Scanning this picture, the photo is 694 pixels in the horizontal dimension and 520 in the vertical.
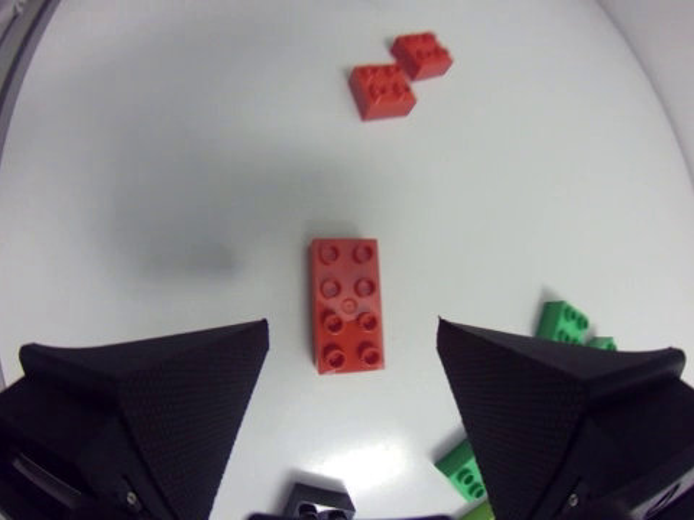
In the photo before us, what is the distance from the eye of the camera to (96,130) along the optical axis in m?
0.15

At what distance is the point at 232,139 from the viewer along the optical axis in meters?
0.17

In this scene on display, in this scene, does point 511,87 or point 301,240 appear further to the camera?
point 511,87

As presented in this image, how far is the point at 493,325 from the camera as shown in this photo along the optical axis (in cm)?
18.5

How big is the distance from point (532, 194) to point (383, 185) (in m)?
0.12

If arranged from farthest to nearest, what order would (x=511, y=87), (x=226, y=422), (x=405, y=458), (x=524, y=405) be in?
(x=511, y=87) > (x=405, y=458) > (x=226, y=422) > (x=524, y=405)

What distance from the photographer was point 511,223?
199mm

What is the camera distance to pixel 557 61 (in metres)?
0.25

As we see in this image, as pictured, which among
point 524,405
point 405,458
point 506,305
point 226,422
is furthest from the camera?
point 506,305

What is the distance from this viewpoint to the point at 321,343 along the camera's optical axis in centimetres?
14.4

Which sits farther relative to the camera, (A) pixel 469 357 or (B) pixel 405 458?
(B) pixel 405 458

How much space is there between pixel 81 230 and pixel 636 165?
508 millimetres

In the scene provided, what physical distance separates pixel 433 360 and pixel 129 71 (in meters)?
0.27

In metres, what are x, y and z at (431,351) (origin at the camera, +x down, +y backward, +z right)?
(0.051, -0.174, 0.047)

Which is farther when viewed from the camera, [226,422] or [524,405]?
[226,422]

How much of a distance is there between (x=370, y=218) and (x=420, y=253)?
34mm

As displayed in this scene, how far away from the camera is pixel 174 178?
6.29 inches

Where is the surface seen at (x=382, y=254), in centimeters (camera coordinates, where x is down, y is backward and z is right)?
(-0.3, -17.7, 1.9)

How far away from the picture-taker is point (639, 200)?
0.810ft

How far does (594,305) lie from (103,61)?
1.388 ft

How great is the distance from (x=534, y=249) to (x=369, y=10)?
222mm

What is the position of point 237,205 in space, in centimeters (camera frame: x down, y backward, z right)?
(-2.8, -16.5, -5.8)

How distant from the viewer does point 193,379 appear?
0.07 m
